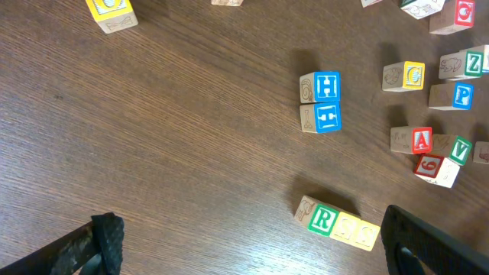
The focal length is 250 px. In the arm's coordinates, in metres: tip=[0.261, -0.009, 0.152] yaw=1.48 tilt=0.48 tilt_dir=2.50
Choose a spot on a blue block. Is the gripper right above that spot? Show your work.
Blue block: at (326, 110)
Spot straight below the gripper: (201, 162)
Error right in the picture ≈ 0.124 m
Error up in the picture ≈ 0.056 m
Picture right, in the arm's axes = (cos(yaw), sin(yaw)) = (cos(1.48), sin(1.48)) = (0.091, 0.996)
Picture up, in the arm's axes = (-sin(yaw), cos(yaw)) = (-0.996, 0.091)
Move = error right · picture right + error up · picture up = 0.124 · (0.091, 0.996) + 0.056 · (-0.996, 0.091) = (-0.044, 0.129) m
New position = tip + move = (0.261, -0.009) + (-0.044, 0.129) = (0.217, 0.120) m
Distance to move = √((-0.044)² + 0.129²) = 0.136 m
Lined up (within 0.02 m)? 0.136 ≥ 0.02, so no
